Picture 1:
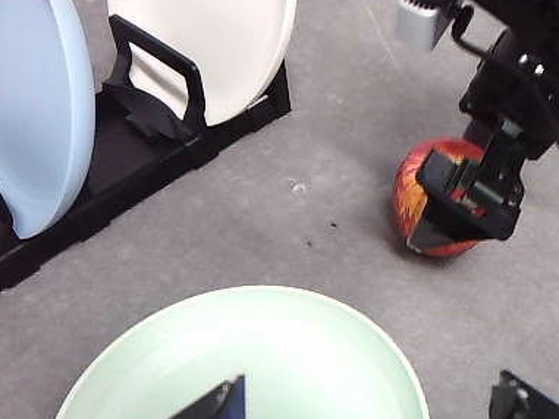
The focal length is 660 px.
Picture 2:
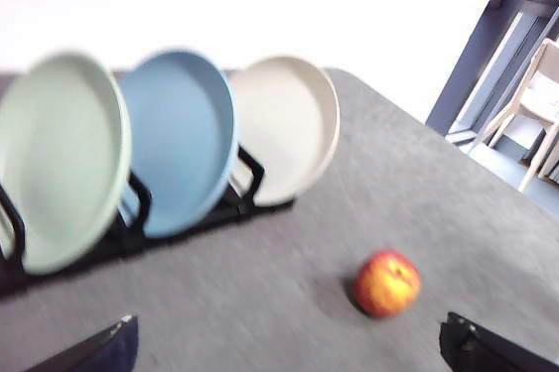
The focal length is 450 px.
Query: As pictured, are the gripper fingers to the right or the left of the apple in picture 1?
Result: left
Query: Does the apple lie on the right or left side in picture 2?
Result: right
